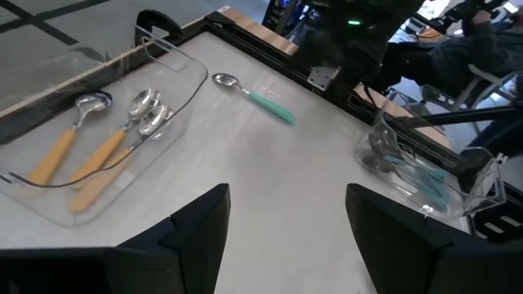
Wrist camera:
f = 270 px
the orange handle located at [41, 175] horizontal offset from tool tip: left 27.9 centimetres
end effector advance needed to reach the orange handle located at [41, 175]: 18.7 centimetres
